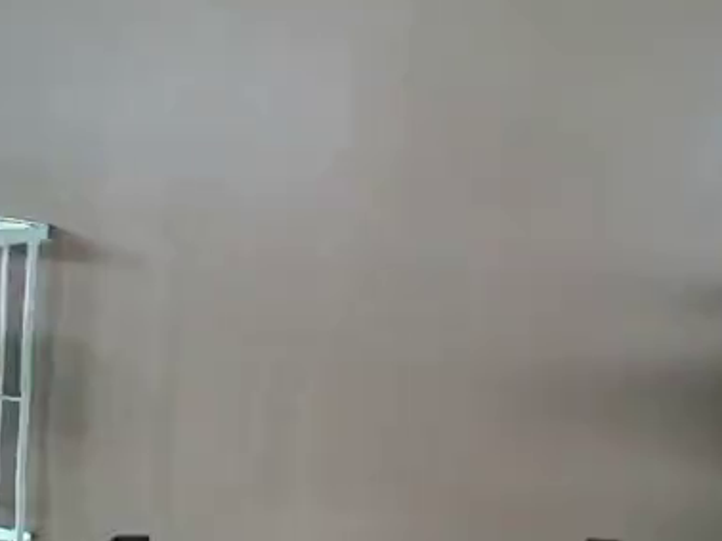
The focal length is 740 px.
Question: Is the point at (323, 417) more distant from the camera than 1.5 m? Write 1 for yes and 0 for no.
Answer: 0

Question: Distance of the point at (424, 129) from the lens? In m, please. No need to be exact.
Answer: 0.59

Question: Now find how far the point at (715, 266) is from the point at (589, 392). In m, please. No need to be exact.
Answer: 0.14

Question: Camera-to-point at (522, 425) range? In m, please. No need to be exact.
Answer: 0.61

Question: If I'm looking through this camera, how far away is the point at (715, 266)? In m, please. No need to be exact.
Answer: 0.58

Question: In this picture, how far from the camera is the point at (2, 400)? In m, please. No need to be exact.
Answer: 0.65

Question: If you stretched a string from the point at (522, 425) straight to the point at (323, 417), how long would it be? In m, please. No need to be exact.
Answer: 0.17

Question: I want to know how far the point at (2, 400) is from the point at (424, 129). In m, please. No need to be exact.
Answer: 0.42

